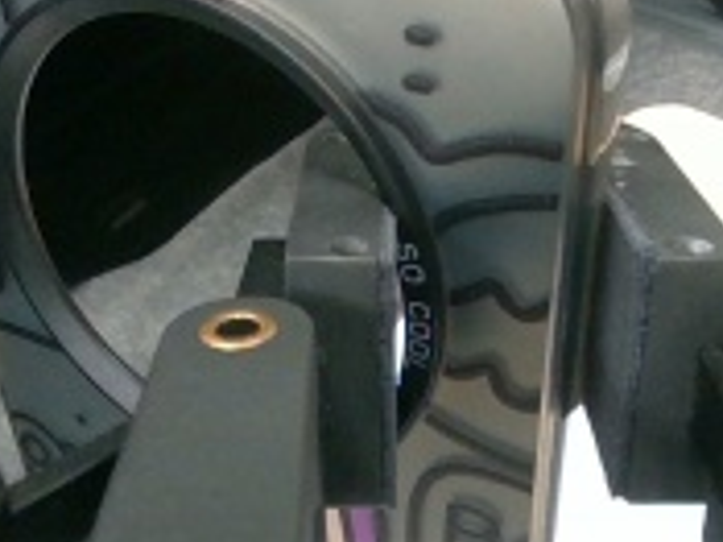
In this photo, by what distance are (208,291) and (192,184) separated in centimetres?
14.7

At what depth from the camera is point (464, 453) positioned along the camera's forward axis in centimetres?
9.3

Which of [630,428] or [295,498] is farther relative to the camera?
[630,428]

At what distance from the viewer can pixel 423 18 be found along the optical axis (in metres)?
0.078

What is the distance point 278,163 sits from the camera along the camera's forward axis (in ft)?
4.305

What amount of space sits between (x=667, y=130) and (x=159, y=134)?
82.8cm

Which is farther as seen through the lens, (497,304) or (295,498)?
(497,304)

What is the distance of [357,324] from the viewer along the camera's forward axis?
0.079m

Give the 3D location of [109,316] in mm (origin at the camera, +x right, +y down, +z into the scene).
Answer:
(-346, 61, 1265)

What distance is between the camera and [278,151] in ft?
4.273

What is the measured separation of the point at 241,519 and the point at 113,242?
1147 mm

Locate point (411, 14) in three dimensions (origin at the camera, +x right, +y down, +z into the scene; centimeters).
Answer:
(0.4, -2.3, 7.8)

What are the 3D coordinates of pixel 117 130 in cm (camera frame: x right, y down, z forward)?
(-29.1, -17.0, 108.3)

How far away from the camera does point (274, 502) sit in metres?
0.057

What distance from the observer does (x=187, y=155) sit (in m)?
1.170

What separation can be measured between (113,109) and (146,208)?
5.94 inches

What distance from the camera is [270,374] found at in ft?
0.226

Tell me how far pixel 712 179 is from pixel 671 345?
0.331 metres

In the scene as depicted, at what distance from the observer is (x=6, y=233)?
11.6 cm

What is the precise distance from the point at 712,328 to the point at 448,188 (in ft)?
0.088
